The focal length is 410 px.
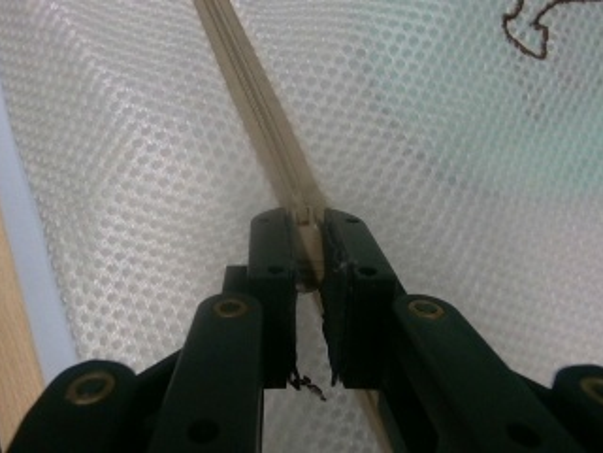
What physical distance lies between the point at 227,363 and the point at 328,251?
0.04m

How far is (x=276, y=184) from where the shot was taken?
0.383 feet

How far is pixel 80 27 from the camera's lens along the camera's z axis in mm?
142

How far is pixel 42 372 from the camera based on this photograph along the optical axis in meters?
0.12

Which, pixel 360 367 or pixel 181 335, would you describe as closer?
pixel 360 367

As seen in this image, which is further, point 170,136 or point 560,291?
point 560,291

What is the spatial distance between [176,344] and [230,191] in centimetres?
4.5

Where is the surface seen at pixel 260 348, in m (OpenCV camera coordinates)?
(-0.006, 0.018, 0.062)

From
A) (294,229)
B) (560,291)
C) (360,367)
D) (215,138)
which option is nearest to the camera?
(360,367)

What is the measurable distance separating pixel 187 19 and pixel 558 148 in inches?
5.58

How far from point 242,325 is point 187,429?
0.02 meters

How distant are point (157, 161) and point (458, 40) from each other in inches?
4.51

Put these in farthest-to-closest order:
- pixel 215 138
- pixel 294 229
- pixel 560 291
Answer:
1. pixel 560 291
2. pixel 215 138
3. pixel 294 229

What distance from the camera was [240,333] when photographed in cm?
6.4

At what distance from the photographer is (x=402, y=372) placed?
71mm

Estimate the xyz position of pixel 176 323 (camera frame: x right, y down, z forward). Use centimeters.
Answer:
(-3.4, 2.6, 10.9)

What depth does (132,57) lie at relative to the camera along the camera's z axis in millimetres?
141

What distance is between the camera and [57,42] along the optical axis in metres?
0.14

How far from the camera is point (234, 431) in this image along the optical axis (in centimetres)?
4.7

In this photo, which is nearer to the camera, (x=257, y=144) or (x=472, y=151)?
(x=257, y=144)

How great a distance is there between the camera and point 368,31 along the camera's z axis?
149 millimetres

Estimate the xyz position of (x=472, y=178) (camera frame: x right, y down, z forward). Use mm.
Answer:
(58, -17, 146)

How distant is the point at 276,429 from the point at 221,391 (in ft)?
0.16
